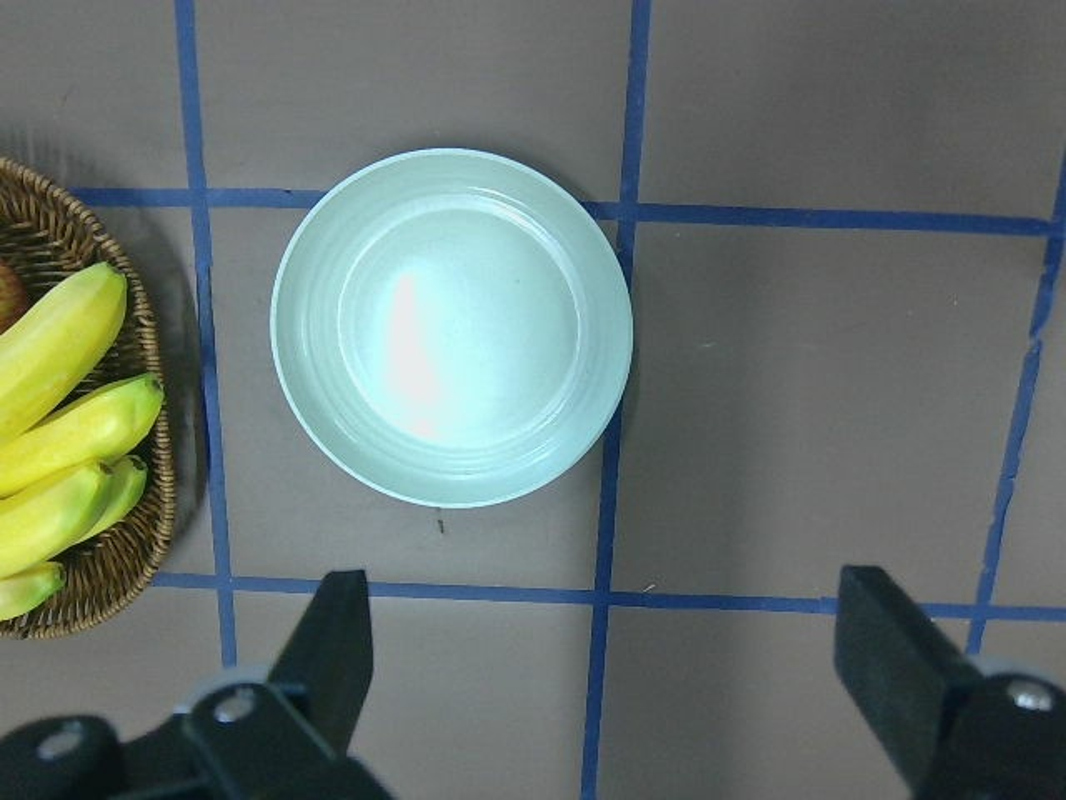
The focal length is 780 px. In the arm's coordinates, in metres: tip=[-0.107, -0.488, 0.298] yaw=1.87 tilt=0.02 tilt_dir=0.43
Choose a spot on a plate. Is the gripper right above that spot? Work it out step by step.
Plate: at (453, 317)
Where the gripper would land: (576, 348)
Offset right in the image ≈ -0.070 m
Offset up in the image ≈ 0.018 m
Image right, in the arm's axes = (cos(yaw), sin(yaw)) = (cos(1.87), sin(1.87)) = (-0.295, 0.956)
Image up, in the arm's axes = (-sin(yaw), cos(yaw)) = (-0.956, -0.295)
Move = offset right × image right + offset up × image up = -0.070 × (-0.295, 0.956) + 0.018 × (-0.956, -0.295) = (0.003, -0.072) m
New position = tip + move = (-0.107, -0.488) + (0.003, -0.072) = (-0.104, -0.560) m
Distance to move = √(0.003² + (-0.072)²) = 0.072 m
Lined up (within 0.02 m)? 0.072 ≥ 0.02, so no
